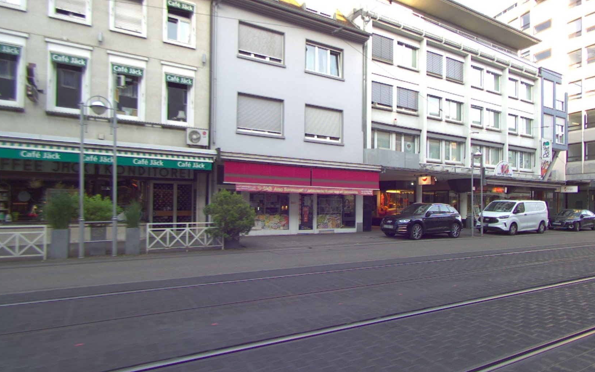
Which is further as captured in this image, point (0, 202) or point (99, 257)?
point (0, 202)

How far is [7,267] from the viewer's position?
863 cm

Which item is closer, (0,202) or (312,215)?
(0,202)

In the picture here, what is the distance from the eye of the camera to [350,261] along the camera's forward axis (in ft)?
28.3

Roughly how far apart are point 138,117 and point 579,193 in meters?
42.9

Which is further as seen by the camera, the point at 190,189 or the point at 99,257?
the point at 190,189

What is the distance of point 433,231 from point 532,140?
16.9 meters

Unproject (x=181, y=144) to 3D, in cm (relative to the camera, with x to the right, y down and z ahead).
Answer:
(-492, -169, 1538)

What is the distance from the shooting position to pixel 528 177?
84.3ft

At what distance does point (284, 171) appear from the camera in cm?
1610

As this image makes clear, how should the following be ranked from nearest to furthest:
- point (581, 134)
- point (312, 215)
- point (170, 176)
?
point (170, 176), point (312, 215), point (581, 134)

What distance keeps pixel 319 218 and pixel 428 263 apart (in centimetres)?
1051

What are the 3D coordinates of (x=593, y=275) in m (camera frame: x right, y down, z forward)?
(5.97, 1.73, 7.01)

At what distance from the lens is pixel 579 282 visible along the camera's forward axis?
640cm

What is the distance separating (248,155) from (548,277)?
11.2m

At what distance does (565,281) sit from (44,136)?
14.5 metres

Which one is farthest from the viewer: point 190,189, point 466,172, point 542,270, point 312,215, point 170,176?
point 466,172

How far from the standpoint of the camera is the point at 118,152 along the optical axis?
12765 mm

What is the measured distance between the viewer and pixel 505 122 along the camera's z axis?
27.9 m

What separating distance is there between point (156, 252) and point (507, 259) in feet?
32.3

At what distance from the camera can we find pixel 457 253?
10.1 m

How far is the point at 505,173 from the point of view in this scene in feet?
81.8

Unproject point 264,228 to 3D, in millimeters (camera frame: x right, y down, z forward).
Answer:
(-1560, 1970, 17093)
